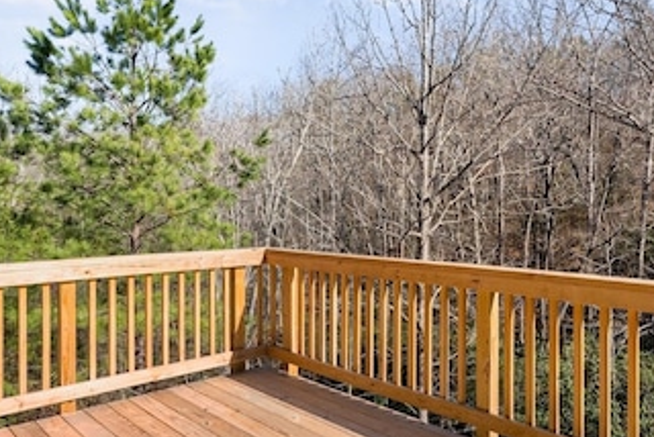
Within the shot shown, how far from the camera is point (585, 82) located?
1022 cm

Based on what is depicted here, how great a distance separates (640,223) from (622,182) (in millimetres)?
1065

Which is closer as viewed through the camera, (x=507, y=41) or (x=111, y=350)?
(x=111, y=350)

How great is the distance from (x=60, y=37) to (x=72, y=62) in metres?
0.38

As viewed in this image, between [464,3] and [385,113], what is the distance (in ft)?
5.56

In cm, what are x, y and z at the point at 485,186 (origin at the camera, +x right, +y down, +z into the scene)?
(301, -61, 1172)

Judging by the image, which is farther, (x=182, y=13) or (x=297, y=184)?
(x=297, y=184)

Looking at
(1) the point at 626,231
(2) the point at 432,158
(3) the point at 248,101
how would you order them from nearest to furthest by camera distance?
(2) the point at 432,158 → (1) the point at 626,231 → (3) the point at 248,101

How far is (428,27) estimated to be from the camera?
291 inches

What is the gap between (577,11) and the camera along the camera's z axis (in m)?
9.64

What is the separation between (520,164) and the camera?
1184 cm

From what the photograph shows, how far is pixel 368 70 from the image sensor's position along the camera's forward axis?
336 inches

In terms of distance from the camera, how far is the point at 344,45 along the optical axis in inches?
333

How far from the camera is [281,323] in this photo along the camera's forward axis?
463 centimetres

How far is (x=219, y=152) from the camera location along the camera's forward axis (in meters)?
12.2

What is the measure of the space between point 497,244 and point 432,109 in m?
4.84

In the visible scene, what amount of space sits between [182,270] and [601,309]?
8.60ft

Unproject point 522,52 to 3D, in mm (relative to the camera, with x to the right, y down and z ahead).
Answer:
(3018, -2569, 9469)

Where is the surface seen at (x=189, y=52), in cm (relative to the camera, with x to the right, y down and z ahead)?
(-197, -241, 912)

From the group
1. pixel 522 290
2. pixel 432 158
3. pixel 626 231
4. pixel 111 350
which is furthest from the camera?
pixel 626 231

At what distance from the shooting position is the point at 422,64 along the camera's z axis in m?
7.65

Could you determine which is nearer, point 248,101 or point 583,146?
point 583,146

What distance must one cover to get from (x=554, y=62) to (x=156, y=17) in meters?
6.14
